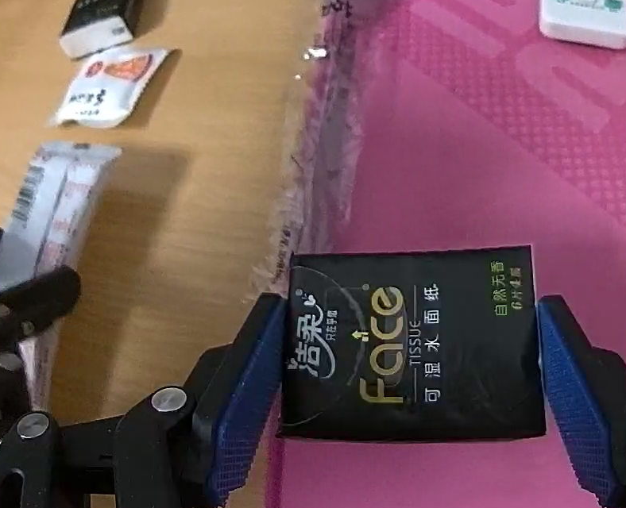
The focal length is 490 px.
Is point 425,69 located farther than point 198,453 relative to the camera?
Yes

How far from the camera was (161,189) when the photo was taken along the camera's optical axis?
210mm

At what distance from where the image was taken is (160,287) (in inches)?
7.57

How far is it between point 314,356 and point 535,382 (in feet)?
0.166

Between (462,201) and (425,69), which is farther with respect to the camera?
(425,69)

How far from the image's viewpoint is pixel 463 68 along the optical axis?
19.7 centimetres

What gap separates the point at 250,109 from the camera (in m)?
0.216

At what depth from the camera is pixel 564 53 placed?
0.189 m

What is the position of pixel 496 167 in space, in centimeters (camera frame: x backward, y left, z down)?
(-17.7, -7.0, -3.2)

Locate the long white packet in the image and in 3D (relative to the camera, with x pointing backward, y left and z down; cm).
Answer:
(59, 192), at (-18.6, 10.7, -2.1)

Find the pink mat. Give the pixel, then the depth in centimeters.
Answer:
[568,160], 17.1 centimeters

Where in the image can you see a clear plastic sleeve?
[330,105]

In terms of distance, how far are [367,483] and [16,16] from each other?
1.317 feet

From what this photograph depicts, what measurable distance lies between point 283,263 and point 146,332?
2.48 inches

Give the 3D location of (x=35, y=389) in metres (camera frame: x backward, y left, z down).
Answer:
(-0.166, 0.110, 0.056)

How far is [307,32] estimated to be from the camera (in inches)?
9.00

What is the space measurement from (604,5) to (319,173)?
0.495ft

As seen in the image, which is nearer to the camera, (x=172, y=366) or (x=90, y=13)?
(x=172, y=366)

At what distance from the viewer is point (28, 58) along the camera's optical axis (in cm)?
27.9

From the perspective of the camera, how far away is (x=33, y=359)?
16.7cm
